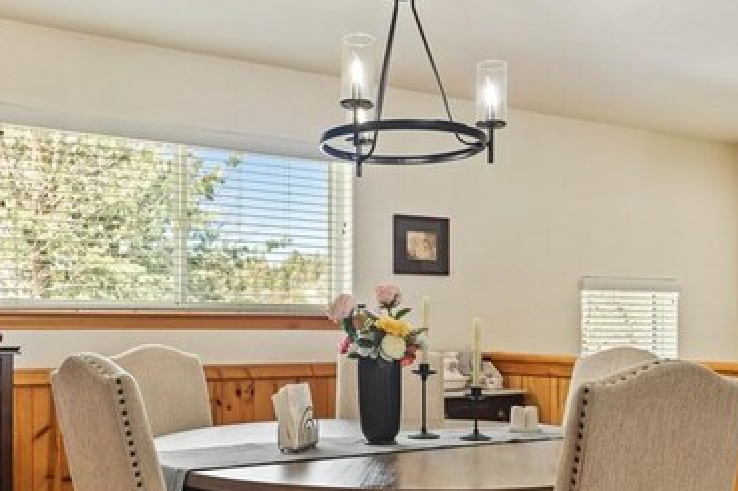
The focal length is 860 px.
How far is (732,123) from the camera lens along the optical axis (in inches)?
220

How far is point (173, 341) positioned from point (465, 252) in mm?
1823

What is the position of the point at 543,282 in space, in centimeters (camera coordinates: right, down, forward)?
(108, 23, 529)

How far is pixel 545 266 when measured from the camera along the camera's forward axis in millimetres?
5303

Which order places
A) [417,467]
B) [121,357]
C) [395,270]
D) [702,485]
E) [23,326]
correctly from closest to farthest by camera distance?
[702,485], [417,467], [121,357], [23,326], [395,270]

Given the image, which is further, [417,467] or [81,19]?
[81,19]

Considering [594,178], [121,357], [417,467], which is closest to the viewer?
[417,467]

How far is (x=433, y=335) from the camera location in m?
4.83

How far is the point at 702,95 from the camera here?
4923mm

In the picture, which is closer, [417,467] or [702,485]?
[702,485]

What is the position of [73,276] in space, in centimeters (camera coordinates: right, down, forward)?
(-132, 14, 382)

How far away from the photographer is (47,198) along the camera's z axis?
379cm

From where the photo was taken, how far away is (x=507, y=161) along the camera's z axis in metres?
5.20

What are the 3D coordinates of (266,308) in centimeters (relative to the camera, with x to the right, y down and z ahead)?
(-52, 32, 429)

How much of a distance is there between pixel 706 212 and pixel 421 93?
8.01 ft

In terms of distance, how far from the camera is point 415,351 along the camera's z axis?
2.52 metres

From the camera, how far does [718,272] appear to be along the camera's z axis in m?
6.06

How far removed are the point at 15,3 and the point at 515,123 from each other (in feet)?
9.43

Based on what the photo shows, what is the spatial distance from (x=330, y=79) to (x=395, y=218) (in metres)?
0.81

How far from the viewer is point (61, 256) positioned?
12.4 feet

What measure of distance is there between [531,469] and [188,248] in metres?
2.43

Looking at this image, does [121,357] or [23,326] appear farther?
[23,326]

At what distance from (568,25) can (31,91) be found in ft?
7.69
